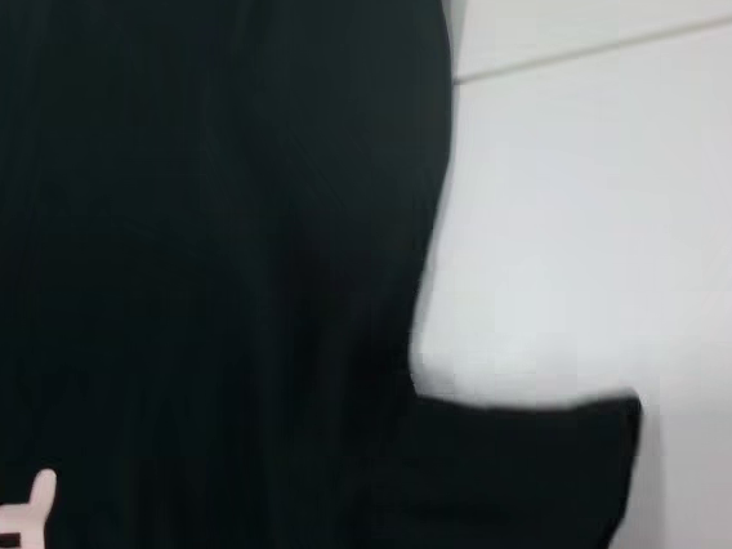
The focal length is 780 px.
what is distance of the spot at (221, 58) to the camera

That's 0.434 meters.

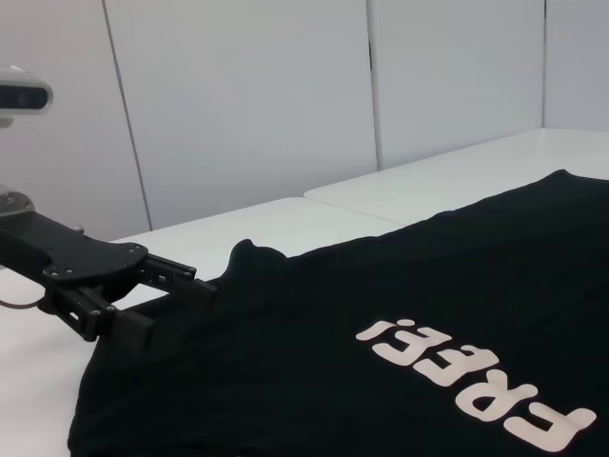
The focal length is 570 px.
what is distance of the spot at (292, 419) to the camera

That's 0.347 meters.

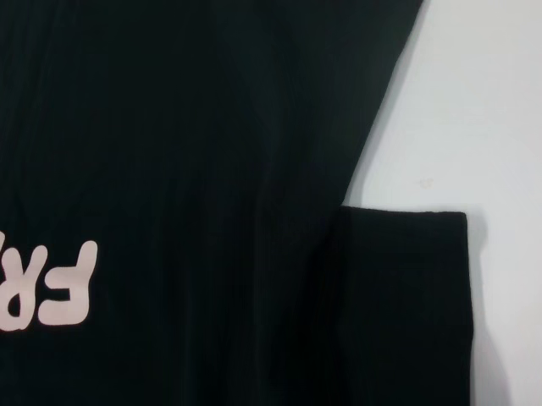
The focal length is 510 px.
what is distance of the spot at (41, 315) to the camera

That's 0.286 meters.

